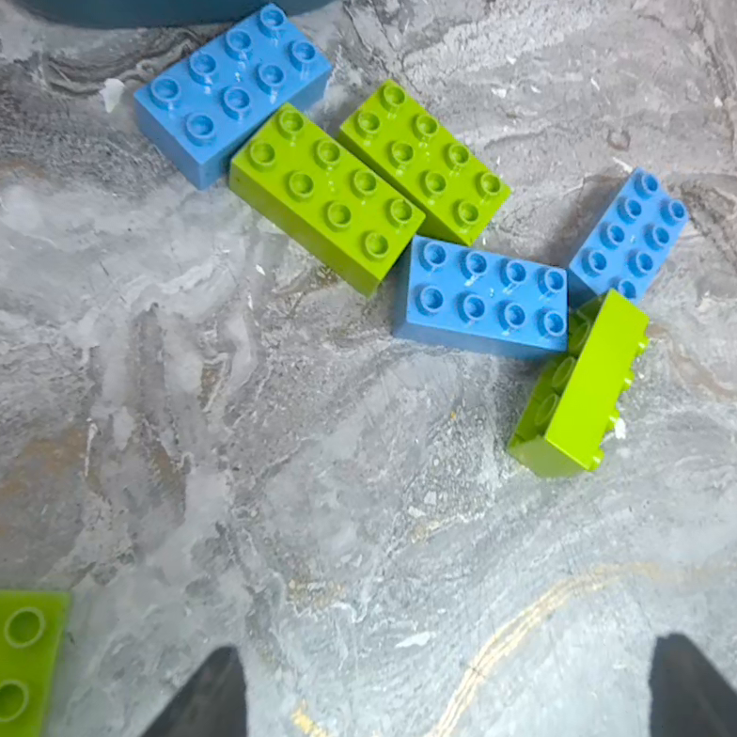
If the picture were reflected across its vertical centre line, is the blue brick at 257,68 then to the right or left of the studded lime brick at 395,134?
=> right
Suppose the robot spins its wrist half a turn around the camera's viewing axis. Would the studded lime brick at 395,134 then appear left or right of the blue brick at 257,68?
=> left
